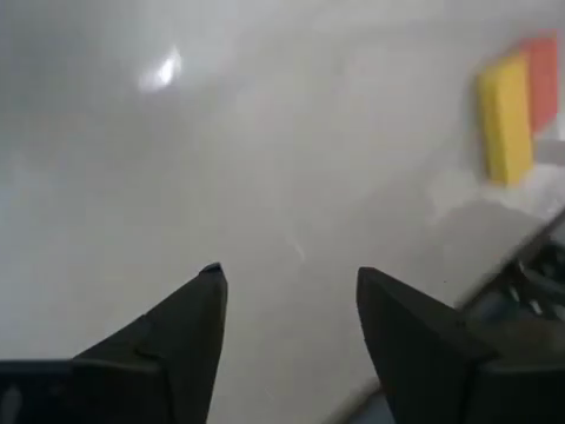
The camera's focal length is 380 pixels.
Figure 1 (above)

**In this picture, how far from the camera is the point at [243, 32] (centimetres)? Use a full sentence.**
The point at [243, 32] has a depth from the camera of 18.5 cm.

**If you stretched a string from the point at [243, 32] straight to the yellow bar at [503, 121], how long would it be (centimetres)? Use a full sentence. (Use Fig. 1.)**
Measured point to point, the point at [243, 32] and the yellow bar at [503, 121] are 20.7 cm apart.

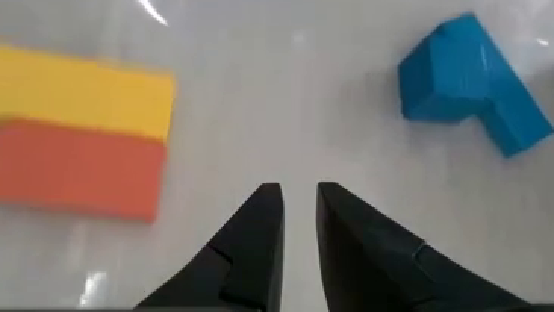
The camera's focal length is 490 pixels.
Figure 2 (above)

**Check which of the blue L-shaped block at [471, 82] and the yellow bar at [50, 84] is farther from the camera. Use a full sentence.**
Measured from the camera, the farther of the blue L-shaped block at [471, 82] and the yellow bar at [50, 84] is the blue L-shaped block.

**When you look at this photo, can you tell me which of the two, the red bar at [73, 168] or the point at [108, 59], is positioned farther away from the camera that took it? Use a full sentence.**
Of the two, the red bar at [73, 168] and the point at [108, 59], the farther is the point at [108, 59].

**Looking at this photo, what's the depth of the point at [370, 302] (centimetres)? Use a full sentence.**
The point at [370, 302] lies at roughly 7.7 cm from the camera.

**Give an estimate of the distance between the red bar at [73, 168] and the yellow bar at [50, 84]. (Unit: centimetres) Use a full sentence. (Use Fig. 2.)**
The actual distance between the red bar at [73, 168] and the yellow bar at [50, 84] is close to 3.4 cm.

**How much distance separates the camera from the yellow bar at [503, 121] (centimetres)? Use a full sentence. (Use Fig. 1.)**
Looking through the camera, the yellow bar at [503, 121] is about 28.6 cm away.

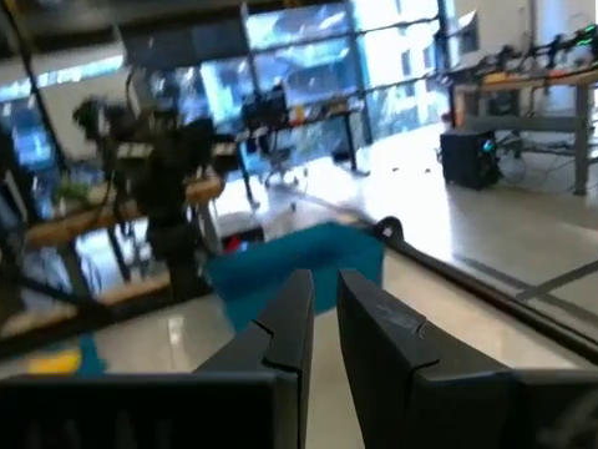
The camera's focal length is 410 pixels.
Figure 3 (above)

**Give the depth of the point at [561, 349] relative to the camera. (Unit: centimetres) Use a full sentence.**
The image puts the point at [561, 349] at a depth of 36.7 cm.

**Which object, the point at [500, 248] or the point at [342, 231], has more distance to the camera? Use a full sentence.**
Of the point at [500, 248] and the point at [342, 231], the more remote from the camera is the point at [500, 248].

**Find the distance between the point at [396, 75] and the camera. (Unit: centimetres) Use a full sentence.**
Looking through the camera, the point at [396, 75] is about 325.8 cm away.

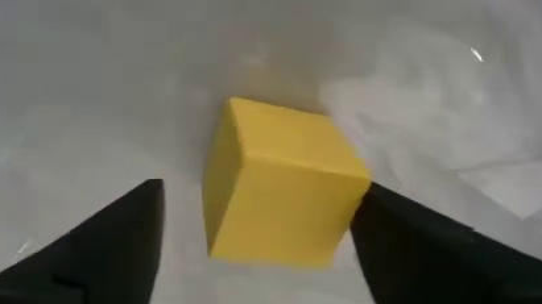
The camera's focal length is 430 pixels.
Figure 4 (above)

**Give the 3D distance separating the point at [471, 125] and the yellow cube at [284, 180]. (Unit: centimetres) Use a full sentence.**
The distance of the point at [471, 125] from the yellow cube at [284, 180] is about 6.4 cm.

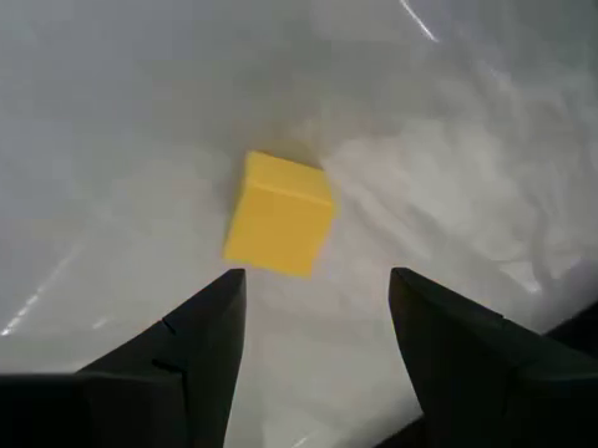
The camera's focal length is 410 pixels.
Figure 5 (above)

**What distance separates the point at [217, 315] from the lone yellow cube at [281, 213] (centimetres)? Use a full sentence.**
Between the point at [217, 315] and the lone yellow cube at [281, 213], the distance is 4.7 cm.

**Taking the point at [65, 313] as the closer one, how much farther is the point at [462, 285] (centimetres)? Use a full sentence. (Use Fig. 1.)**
The point at [462, 285] is farther from the camera than the point at [65, 313] by 20.0 cm.

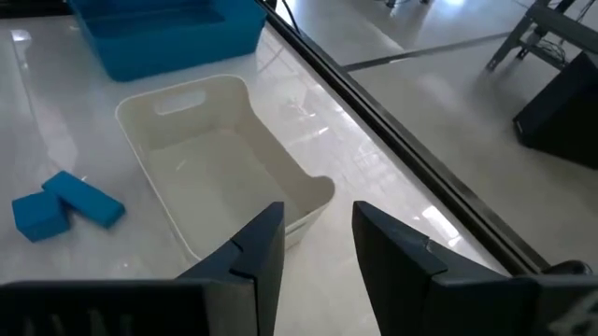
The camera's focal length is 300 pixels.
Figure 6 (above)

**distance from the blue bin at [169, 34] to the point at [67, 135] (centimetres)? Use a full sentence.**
The direct distance between the blue bin at [169, 34] and the point at [67, 135] works out to 17.3 cm.

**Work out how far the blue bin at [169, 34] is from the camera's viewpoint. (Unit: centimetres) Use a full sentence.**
The blue bin at [169, 34] is at a depth of 39.4 cm.

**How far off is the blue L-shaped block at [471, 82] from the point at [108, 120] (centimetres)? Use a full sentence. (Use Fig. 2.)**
In the real scene, the point at [108, 120] and the blue L-shaped block at [471, 82] are separated by 15.5 cm, point to point.

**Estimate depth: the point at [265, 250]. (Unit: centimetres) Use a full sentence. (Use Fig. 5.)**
The distance between the camera and the point at [265, 250] comes out to 12.4 cm.

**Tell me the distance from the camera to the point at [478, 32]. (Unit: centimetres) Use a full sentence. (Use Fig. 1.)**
The range from the camera to the point at [478, 32] is 26.8 cm.

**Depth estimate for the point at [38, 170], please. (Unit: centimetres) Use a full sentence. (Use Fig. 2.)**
The point at [38, 170] appears at a camera distance of 17.1 cm.

